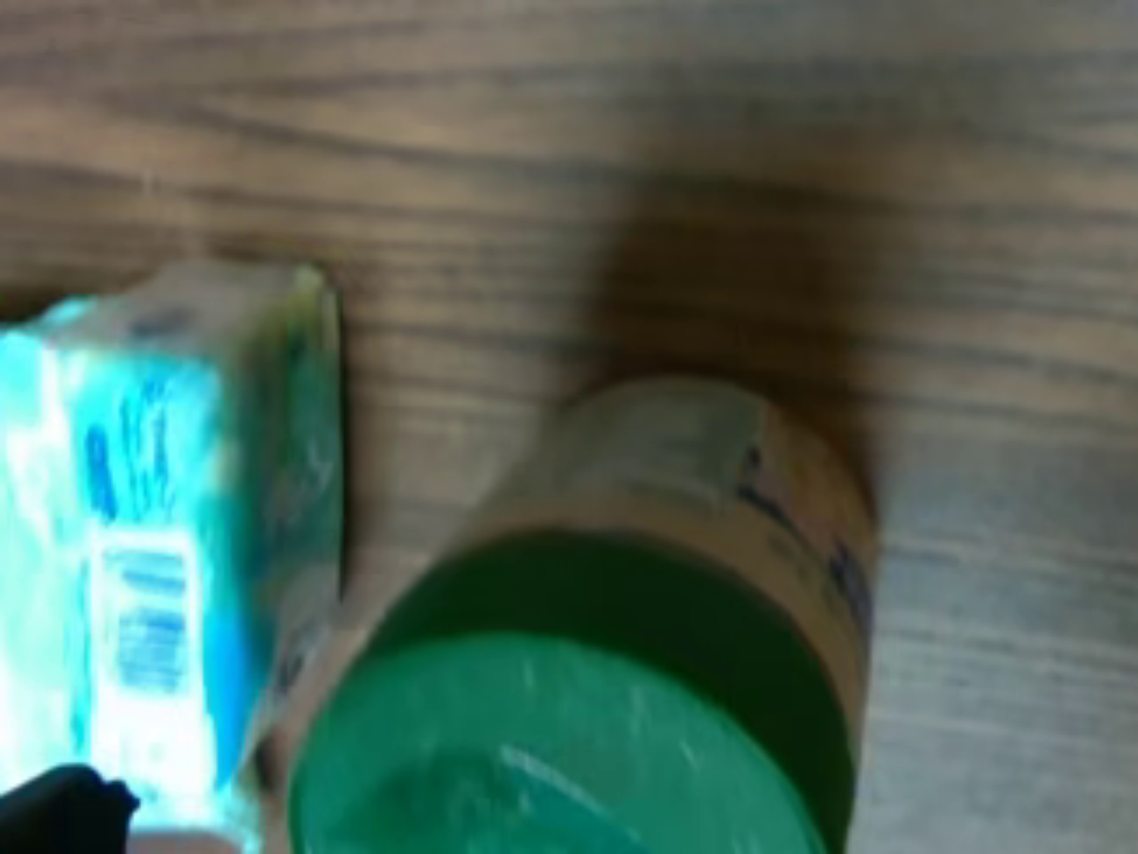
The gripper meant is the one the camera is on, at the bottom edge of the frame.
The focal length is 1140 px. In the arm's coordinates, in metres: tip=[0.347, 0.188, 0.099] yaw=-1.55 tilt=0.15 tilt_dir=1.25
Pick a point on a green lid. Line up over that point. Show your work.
Green lid: pixel (576, 757)
Where the gripper would land: (784, 536)
Error right in the image ≈ -0.019 m
Error up in the image ≈ -0.013 m
Image right, in the arm's axes = (cos(yaw), sin(yaw)) = (cos(-1.55), sin(-1.55)) = (0.021, -1.000)
Image up, in the arm's axes = (-sin(yaw), cos(yaw)) = (1.000, 0.021)
Move = error right × image right + error up × image up = -0.019 × (0.021, -1.000) + (-0.013) × (1.000, 0.021) = (-0.013, 0.019) m
Goal = tip + move = (0.347, 0.188) + (-0.013, 0.019) = (0.334, 0.207) m
Length of the move = √((-0.013)² + 0.019²) = 0.023 m
Already lined up (within 0.02 m)? 0.023 ≥ 0.02, so no
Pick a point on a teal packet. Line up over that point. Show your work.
Teal packet: pixel (71, 470)
Where the gripper would land: (784, 536)
Error right in the image ≈ -0.102 m
Error up in the image ≈ 0.000 m
Image right, in the arm's axes = (cos(yaw), sin(yaw)) = (cos(-1.55), sin(-1.55)) = (0.021, -1.000)
Image up, in the arm's axes = (-sin(yaw), cos(yaw)) = (1.000, 0.021)
Move = error right × image right + error up × image up = -0.102 × (0.021, -1.000) + 0.000 × (1.000, 0.021) = (-0.002, 0.102) m
Goal = tip + move = (0.347, 0.188) + (-0.002, 0.102) = (0.345, 0.290) m
Length of the move = √((-0.002)² + 0.102²) = 0.102 m
Already lined up (within 0.02 m)? 0.102 ≥ 0.02, so no
